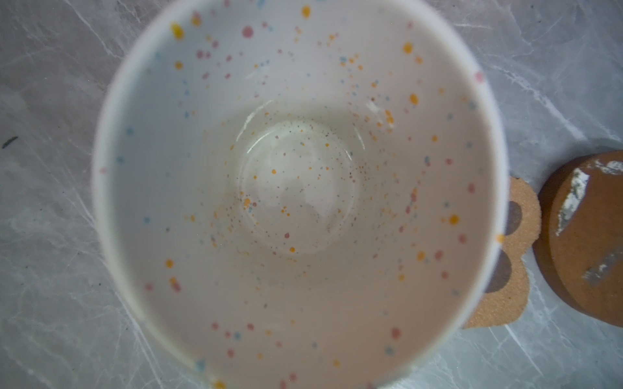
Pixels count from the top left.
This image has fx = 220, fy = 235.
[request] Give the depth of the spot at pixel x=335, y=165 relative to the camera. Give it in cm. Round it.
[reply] 13 centimeters
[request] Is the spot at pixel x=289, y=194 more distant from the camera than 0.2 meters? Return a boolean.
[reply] false
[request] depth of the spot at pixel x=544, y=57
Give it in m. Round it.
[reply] 0.16 meters
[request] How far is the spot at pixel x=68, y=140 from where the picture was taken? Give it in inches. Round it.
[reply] 6 inches
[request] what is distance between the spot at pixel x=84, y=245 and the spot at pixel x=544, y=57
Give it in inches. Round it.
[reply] 14 inches
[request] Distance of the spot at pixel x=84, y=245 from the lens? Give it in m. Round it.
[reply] 0.15 meters
